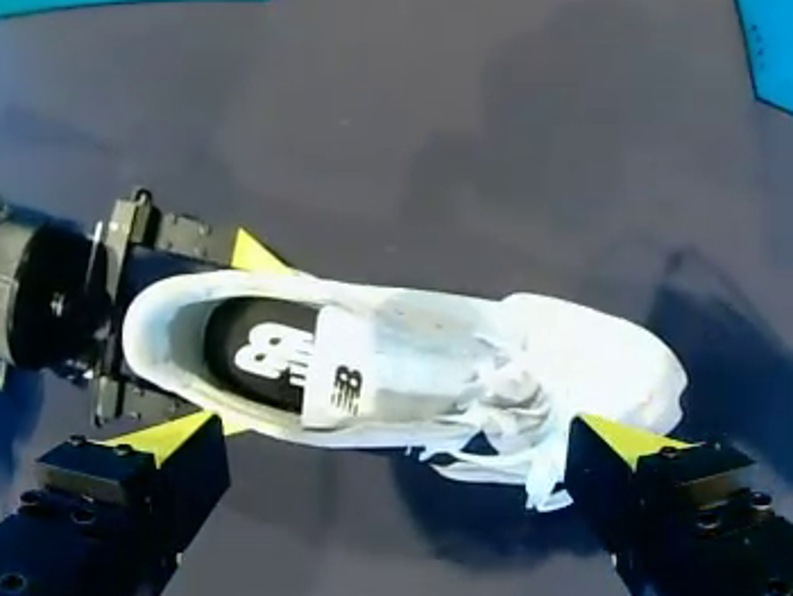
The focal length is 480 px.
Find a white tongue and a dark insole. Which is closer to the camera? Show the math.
White tongue: at (374, 370), depth ≈ 18.0 cm
Dark insole: at (259, 336), depth ≈ 24.5 cm
Compare the depths: 18.0 < 24.5
Answer: white tongue
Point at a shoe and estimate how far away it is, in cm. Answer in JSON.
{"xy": [474, 381], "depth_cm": 19.0}
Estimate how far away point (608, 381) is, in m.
0.205
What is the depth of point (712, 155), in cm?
29.9
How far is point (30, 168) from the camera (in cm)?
31.0
